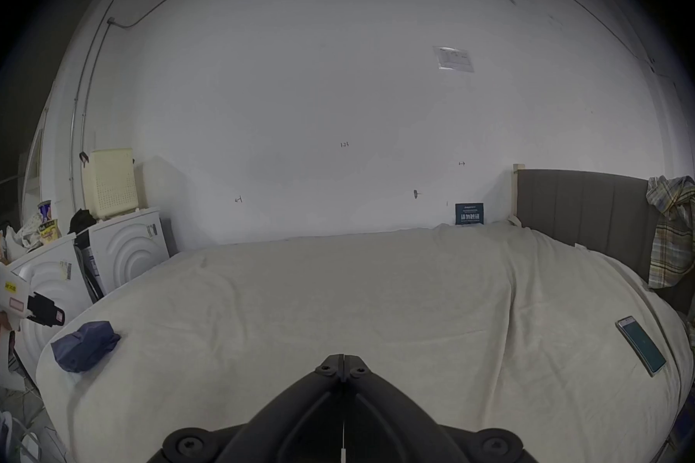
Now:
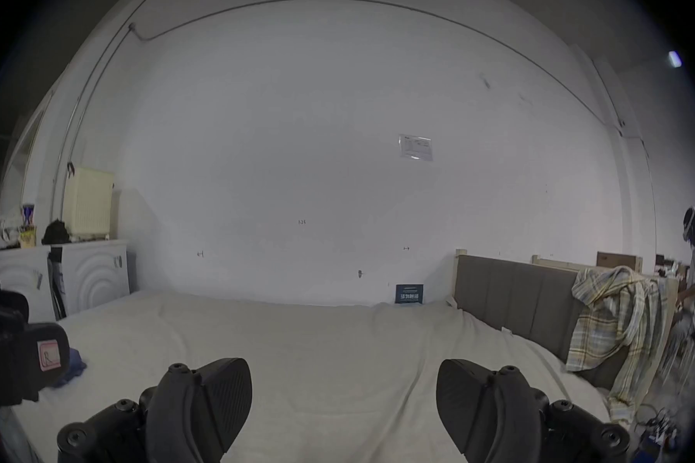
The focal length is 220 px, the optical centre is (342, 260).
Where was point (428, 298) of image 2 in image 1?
[489, 218]
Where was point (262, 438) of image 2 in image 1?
hidden
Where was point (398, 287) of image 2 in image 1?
[458, 206]
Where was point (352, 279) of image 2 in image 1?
[406, 202]
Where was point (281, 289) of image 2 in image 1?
[331, 221]
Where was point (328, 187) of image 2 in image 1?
[367, 106]
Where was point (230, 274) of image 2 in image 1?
[274, 214]
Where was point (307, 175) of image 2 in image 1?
[341, 96]
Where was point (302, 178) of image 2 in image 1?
[336, 101]
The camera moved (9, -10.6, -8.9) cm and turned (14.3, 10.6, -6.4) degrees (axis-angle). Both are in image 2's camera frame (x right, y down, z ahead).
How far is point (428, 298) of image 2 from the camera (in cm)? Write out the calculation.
Match in image 1: (489, 218)
Lens distortion: too large to triangulate
Estimated depth ≈ 129.9 cm
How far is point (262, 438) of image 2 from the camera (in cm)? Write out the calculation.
Match in image 1: hidden, so can't triangulate
Estimated depth ≈ 30.4 cm
